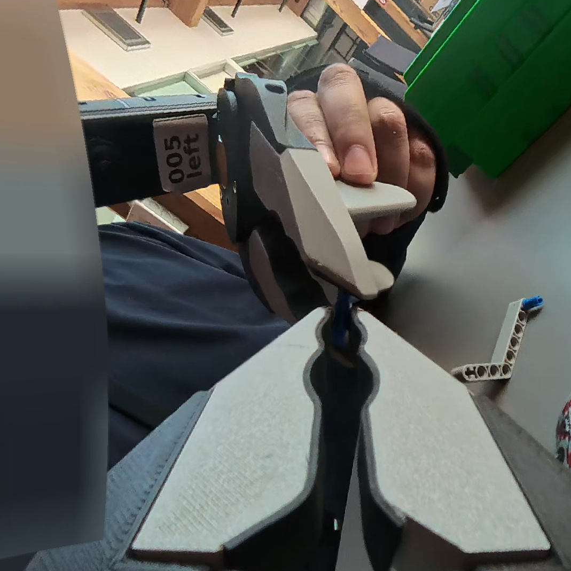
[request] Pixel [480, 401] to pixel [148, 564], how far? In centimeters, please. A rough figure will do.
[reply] 7
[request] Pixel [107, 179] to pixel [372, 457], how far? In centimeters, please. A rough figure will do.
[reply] 20
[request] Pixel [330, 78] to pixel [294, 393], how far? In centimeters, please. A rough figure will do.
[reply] 16
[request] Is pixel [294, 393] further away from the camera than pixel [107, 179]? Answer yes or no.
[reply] No.
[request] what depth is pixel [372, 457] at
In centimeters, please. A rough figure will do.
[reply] 7
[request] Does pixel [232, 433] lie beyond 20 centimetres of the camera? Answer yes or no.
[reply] No.
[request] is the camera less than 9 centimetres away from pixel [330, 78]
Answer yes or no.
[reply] No.
